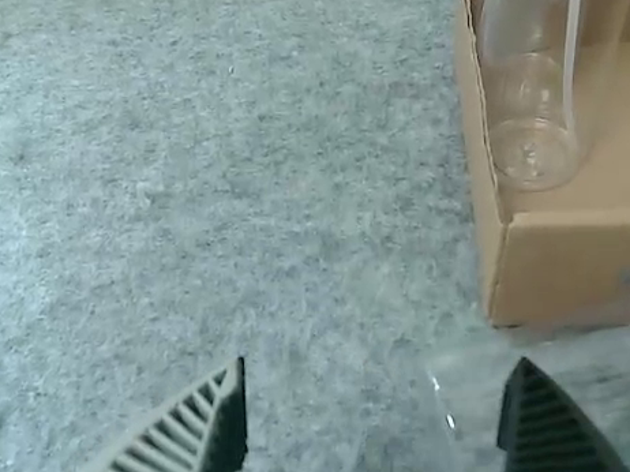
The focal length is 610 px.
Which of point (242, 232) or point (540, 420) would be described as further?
point (242, 232)

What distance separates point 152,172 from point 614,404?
0.190 meters

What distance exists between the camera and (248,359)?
20.1 cm

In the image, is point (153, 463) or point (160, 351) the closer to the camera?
point (153, 463)

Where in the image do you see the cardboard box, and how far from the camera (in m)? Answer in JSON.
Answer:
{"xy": [614, 250], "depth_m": 0.164}

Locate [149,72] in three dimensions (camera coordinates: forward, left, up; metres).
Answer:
(0.295, 0.078, 0.076)

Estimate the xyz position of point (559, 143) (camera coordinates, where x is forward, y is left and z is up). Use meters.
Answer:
(0.234, -0.092, 0.034)

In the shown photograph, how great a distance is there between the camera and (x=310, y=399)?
0.190 metres

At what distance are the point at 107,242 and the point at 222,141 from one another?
0.063 m

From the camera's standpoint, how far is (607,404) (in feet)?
0.563

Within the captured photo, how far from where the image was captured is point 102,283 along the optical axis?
9.04 inches

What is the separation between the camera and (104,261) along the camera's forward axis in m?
0.235

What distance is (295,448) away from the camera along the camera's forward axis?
0.597ft

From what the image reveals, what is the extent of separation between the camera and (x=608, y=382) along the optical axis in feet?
0.570

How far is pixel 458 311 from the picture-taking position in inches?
7.80

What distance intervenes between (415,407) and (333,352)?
32 mm

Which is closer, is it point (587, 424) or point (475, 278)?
point (587, 424)

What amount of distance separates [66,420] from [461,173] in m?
0.163

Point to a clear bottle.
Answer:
(587,379)
